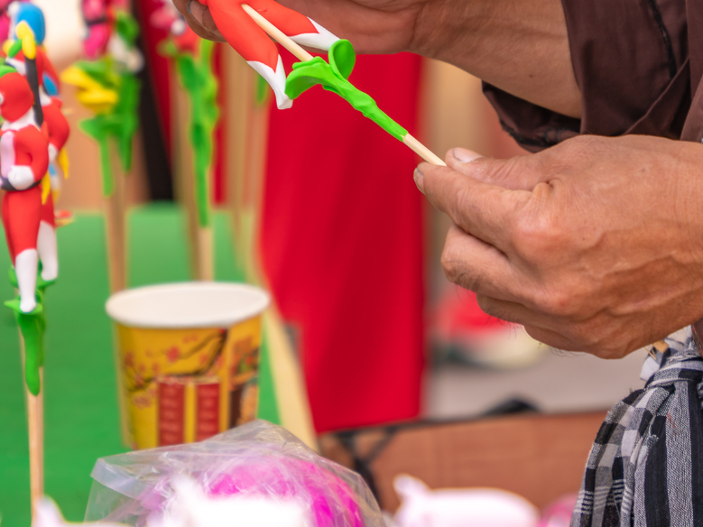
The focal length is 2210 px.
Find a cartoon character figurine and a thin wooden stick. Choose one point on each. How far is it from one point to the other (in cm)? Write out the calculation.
Cartoon character figurine: at (23, 184), depth ≈ 93.0 cm
Thin wooden stick: at (309, 55), depth ≈ 87.0 cm
Gap across the image ≈ 13.1 cm
Depth gap = 93.0 − 87.0 = 6.0 cm
Straight-line distance = √(gap across the image² + depth gap²) = √(13.1² + 6.0²) = 14.4 cm
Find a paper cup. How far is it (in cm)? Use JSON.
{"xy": [188, 358], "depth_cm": 105.6}
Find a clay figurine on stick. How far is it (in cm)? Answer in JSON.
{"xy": [268, 30], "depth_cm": 87.9}
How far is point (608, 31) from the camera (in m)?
1.044
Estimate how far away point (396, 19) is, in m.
1.028
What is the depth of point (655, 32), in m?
1.044
